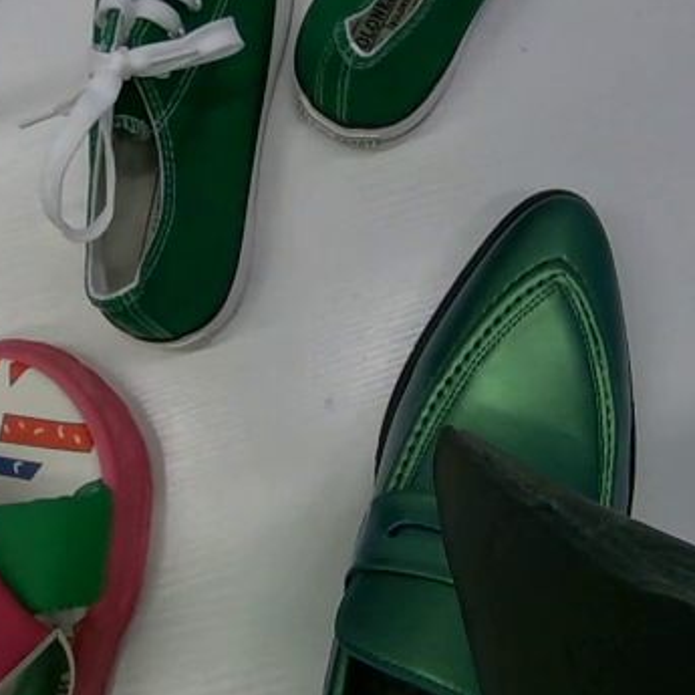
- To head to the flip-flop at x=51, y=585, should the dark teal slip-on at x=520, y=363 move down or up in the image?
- Down.
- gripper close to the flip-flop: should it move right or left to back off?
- Right.
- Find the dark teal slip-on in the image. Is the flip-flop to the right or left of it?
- Left.
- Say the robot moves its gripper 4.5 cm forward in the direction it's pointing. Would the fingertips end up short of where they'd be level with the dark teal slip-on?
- Yes.
